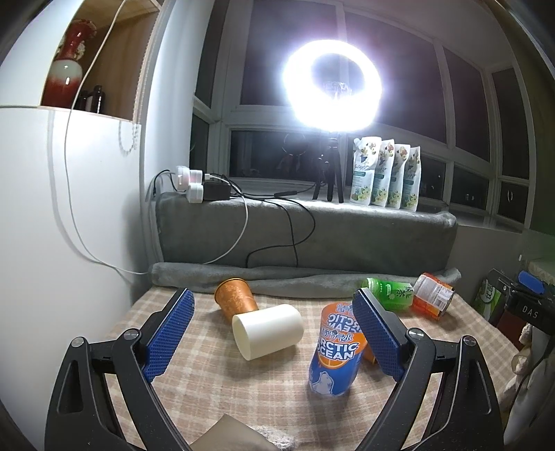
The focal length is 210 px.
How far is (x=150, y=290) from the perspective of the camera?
1.407 ft

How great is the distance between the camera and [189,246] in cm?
49.0

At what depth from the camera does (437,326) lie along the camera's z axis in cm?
32.9

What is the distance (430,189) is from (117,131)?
170.8 cm

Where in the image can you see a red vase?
(68, 66)

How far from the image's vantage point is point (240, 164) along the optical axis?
1.220 metres

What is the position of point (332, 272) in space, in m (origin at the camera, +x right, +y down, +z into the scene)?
(0.139, 0.096, 0.487)

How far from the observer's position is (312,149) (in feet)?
3.899

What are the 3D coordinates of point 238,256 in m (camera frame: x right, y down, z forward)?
(-0.084, 0.058, 0.494)

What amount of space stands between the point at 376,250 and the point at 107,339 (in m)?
0.608

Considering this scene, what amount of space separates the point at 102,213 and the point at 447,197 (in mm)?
1850

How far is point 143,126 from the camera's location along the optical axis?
41.2 cm

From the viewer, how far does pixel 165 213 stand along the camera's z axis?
0.468 metres

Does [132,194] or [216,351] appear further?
[132,194]

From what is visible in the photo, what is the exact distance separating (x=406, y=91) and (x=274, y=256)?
145.9cm

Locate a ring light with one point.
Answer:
(332,85)

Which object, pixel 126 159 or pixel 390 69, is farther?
pixel 390 69

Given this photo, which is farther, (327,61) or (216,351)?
(327,61)

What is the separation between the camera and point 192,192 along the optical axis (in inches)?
17.11
